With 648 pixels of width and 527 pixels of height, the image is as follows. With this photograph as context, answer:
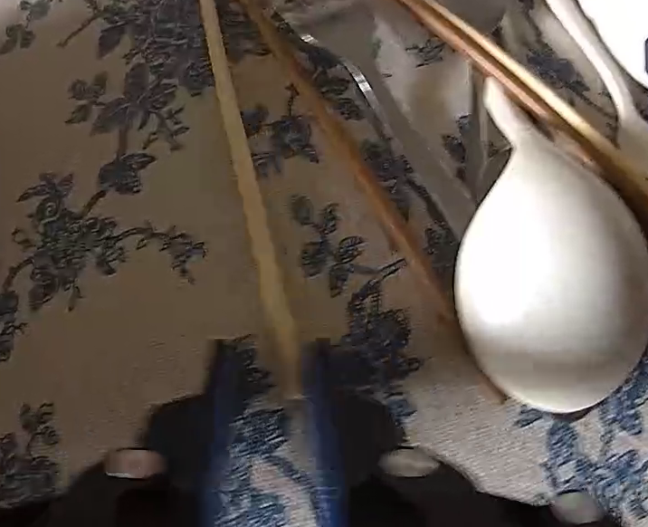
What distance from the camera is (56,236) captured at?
15.0cm

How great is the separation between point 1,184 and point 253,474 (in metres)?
0.120

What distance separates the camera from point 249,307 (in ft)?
0.462

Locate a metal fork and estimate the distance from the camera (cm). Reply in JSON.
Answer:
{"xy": [346, 38], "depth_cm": 17.3}

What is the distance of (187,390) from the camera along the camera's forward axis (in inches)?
5.16

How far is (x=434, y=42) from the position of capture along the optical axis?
0.181 meters

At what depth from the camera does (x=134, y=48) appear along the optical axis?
0.182 meters

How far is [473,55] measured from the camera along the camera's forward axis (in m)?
0.166

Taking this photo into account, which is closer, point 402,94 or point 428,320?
point 428,320

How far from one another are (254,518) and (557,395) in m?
0.075

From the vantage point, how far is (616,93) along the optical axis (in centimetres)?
16.7

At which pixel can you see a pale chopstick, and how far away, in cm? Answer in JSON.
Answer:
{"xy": [237, 147], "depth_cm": 16.2}

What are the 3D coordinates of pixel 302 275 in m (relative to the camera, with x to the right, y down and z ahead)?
(-0.005, 0.003, 0.144)

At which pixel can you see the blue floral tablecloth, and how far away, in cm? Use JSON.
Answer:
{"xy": [56, 165], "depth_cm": 16.0}

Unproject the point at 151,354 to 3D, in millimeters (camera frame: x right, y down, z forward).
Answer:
(-43, 23, 135)

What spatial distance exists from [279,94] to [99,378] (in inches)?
4.02

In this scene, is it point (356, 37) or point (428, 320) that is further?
point (356, 37)

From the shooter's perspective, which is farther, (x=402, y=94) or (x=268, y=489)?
(x=402, y=94)

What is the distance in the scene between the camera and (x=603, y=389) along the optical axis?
0.395 feet

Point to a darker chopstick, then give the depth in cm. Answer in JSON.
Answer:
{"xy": [352, 161], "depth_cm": 15.7}

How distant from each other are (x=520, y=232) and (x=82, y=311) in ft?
0.372
